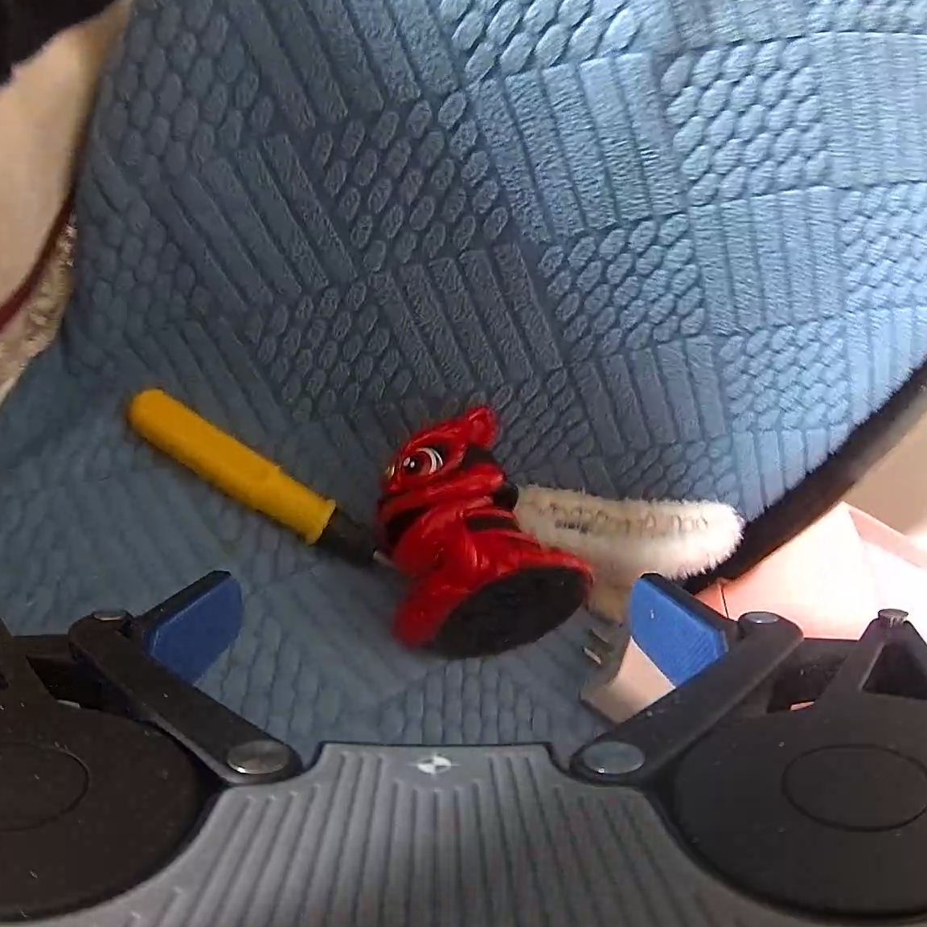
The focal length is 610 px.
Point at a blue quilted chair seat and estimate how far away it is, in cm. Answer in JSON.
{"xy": [293, 641], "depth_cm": 21.2}
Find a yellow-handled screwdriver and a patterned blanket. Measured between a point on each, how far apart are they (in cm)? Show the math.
Yellow-handled screwdriver: at (233, 476), depth ≈ 22.7 cm
Patterned blanket: at (237, 228), depth ≈ 19.4 cm
Difference across the image ≈ 8.8 cm
Depth difference = 22.7 − 19.4 = 3.3 cm
Straight-line distance = √(difference across the image² + depth difference²) = √(8.8² + 3.3²) = 9.4 cm
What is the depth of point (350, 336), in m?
0.225
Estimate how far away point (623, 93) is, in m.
0.162
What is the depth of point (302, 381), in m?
0.233
